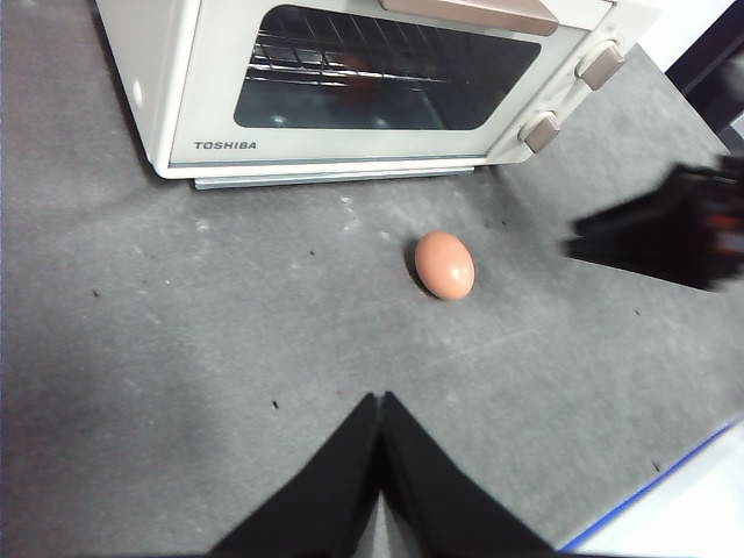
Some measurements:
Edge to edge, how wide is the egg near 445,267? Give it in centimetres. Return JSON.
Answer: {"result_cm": 4.7}
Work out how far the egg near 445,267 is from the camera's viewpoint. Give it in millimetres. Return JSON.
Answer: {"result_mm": 412}
